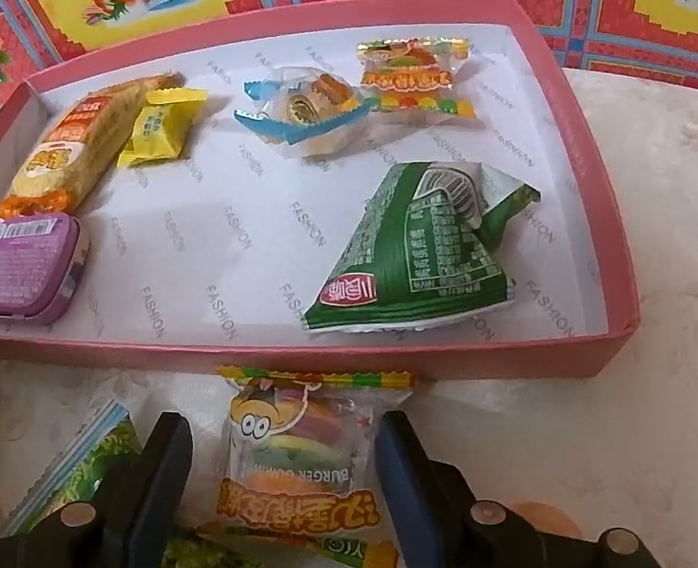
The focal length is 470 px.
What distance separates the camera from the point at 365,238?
12.7 cm

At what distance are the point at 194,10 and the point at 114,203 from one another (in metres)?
0.109

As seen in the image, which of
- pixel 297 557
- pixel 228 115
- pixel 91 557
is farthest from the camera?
pixel 228 115

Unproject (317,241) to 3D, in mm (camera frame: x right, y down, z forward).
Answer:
(-11, -15, 162)

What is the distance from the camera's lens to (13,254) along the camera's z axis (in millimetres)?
157

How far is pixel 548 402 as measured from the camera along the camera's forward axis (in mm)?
126

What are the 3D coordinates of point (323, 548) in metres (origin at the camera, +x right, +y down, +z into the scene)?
(-0.005, 0.064, 0.102)

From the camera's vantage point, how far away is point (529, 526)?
73mm

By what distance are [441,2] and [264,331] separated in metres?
0.171

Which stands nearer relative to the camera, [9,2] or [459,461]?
[459,461]

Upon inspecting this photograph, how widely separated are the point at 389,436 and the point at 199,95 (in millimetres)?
172

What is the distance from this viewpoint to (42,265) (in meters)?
0.153

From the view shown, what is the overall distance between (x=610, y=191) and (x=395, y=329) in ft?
0.247

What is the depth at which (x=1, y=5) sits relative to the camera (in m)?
0.178

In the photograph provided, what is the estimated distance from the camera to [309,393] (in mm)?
116

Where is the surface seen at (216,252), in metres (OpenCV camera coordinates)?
(-0.048, -0.012, 0.166)

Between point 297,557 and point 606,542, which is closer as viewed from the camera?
point 606,542

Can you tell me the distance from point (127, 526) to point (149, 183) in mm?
157

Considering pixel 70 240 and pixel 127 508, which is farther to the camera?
pixel 70 240

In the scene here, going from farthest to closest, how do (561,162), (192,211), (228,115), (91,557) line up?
(228,115), (192,211), (561,162), (91,557)

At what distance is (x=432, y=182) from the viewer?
122mm

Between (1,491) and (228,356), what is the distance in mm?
110

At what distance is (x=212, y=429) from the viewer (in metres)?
0.133
